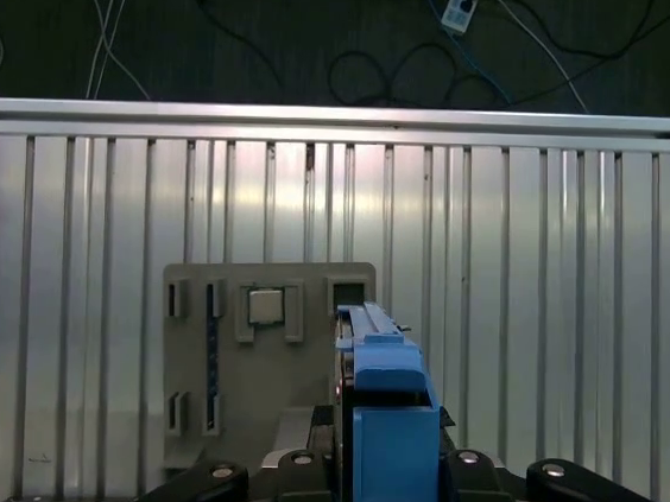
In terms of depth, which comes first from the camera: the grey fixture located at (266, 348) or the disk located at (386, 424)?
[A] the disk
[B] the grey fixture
[A] the disk
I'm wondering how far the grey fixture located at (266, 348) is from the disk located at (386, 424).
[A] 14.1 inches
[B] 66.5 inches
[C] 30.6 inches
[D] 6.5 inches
[A] 14.1 inches
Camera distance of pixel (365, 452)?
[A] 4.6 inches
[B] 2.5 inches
[A] 4.6 inches
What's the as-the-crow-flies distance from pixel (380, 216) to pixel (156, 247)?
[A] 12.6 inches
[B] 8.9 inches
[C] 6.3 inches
[B] 8.9 inches
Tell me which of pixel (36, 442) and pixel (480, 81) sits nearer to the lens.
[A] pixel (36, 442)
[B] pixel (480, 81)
[A] pixel (36, 442)
